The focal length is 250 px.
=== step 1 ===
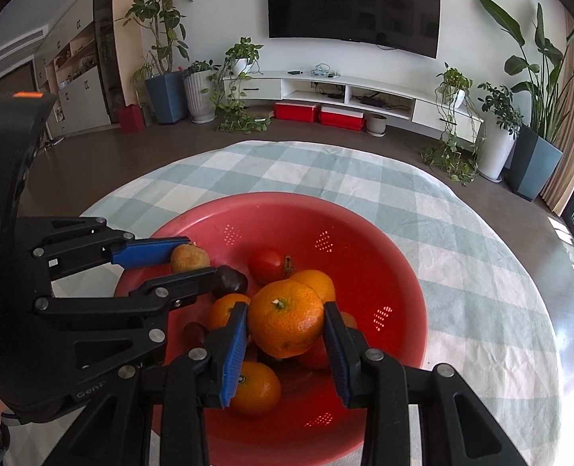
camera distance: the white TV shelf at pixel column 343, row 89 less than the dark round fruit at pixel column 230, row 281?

no

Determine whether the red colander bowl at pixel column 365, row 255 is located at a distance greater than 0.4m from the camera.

no

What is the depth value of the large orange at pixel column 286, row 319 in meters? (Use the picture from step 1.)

0.104m

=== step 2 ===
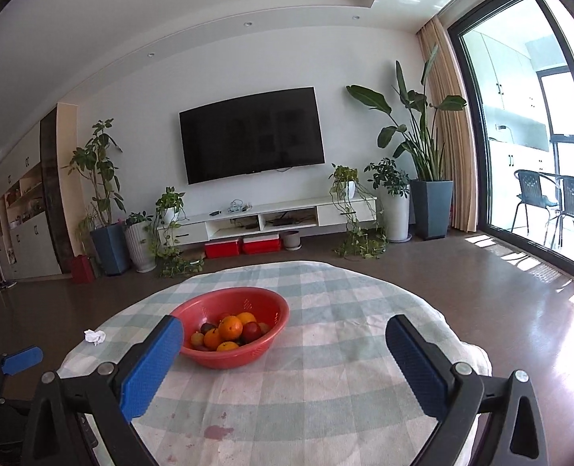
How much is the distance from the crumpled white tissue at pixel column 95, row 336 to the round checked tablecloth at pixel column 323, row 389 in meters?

0.435m

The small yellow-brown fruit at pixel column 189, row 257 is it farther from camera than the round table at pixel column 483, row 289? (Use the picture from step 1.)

no

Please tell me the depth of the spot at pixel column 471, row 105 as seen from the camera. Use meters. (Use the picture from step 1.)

1.242m

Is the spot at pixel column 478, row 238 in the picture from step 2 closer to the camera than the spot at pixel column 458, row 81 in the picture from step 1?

no

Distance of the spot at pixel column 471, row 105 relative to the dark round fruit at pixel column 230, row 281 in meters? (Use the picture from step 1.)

2.028m

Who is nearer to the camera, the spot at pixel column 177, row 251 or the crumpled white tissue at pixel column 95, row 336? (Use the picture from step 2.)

the crumpled white tissue at pixel column 95, row 336

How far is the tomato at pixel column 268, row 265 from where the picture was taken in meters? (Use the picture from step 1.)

0.189m

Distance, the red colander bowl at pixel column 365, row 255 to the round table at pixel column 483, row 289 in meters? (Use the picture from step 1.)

0.156m

